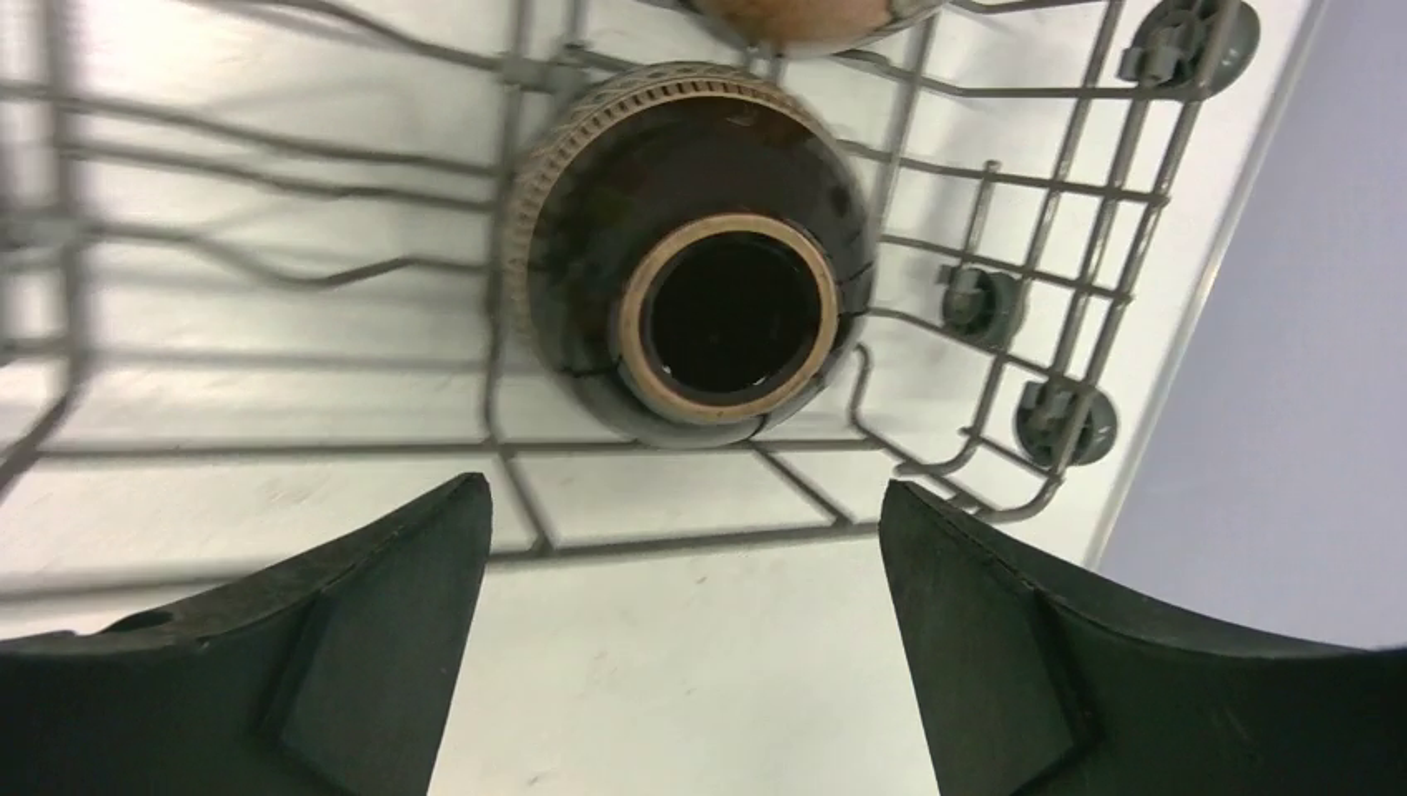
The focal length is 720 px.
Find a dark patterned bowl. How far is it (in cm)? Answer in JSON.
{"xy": [691, 236], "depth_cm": 17.3}
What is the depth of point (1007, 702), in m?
0.089
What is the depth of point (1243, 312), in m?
0.437
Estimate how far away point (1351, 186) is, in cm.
39.6
